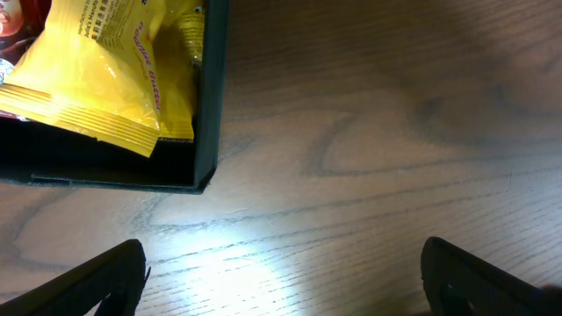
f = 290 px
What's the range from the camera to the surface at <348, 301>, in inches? Approximately 9.6 in.
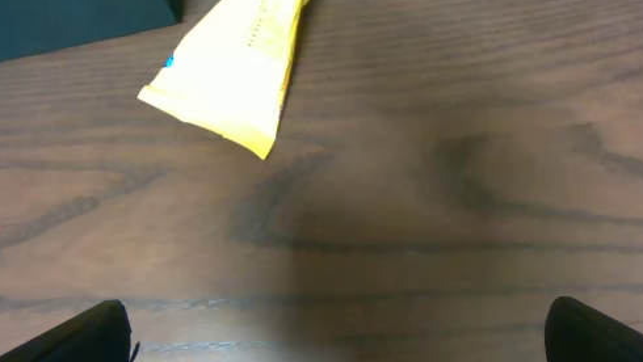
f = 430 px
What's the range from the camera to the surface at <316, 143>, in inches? Approximately 8.4 in.
